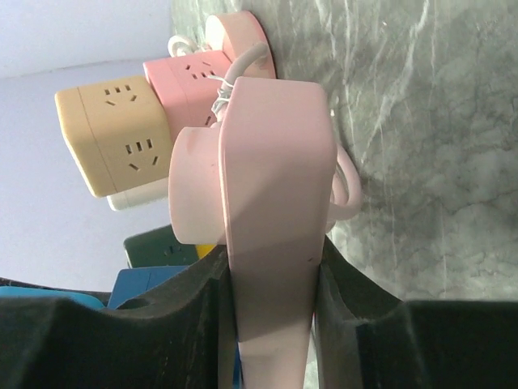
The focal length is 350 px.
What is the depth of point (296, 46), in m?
0.22
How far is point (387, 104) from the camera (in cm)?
15.9
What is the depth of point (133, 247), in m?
0.30
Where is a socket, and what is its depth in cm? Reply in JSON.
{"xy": [112, 115], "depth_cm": 20.9}
